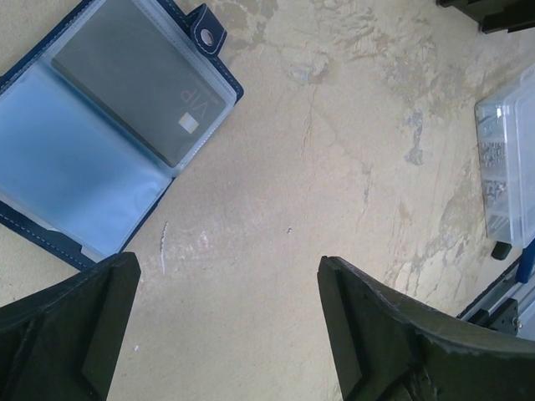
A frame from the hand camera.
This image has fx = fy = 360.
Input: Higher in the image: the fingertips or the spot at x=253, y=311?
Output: the fingertips
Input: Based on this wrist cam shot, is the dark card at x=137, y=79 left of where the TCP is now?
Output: yes
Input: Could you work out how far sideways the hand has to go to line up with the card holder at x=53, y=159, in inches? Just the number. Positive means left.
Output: +3.6
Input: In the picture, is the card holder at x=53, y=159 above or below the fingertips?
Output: above
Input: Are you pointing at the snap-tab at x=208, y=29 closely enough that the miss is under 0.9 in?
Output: no
